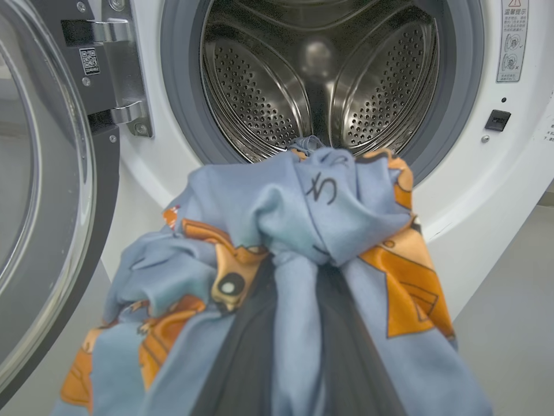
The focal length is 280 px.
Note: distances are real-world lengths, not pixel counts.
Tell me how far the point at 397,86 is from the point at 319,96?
0.178 metres

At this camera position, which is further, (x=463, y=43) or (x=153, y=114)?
(x=153, y=114)

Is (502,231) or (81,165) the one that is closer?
(81,165)

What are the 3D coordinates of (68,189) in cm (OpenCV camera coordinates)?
(-14.6, -1.3, 20.8)

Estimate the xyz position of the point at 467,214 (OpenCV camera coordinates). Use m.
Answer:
(0.248, 0.008, 0.344)

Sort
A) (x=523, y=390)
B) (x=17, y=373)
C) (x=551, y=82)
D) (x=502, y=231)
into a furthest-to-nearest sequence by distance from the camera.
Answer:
(x=523, y=390), (x=502, y=231), (x=551, y=82), (x=17, y=373)

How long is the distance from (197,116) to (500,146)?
360 millimetres

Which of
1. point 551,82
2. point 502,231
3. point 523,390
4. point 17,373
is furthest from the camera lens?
point 523,390

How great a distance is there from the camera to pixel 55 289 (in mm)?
194

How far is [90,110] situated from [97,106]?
10mm

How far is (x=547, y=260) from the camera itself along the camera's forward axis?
0.804m

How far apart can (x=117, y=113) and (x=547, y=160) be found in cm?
47.8

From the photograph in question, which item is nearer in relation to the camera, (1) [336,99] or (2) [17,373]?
(2) [17,373]

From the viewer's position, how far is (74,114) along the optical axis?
180mm

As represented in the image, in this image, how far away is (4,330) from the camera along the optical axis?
0.197 metres

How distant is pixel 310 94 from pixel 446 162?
15.53 inches

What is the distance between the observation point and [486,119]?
0.290 metres

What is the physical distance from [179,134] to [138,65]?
8.2 cm

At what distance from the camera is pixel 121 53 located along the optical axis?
28.4 cm

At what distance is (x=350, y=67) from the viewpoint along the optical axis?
60.2 centimetres

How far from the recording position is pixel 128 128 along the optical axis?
347mm

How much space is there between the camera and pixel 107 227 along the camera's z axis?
0.321 meters

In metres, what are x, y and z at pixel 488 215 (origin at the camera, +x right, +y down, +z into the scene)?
(0.276, 0.010, 0.341)
